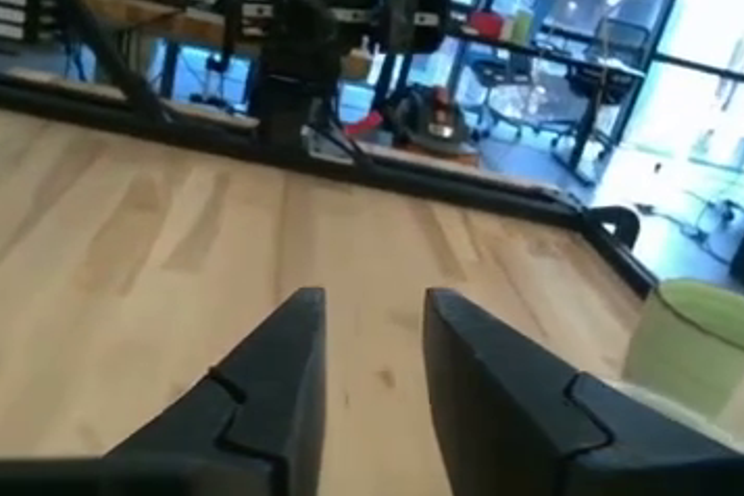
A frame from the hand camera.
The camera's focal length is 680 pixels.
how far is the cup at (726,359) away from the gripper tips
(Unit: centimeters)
30.6 cm.

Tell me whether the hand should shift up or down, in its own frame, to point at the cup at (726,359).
Down.

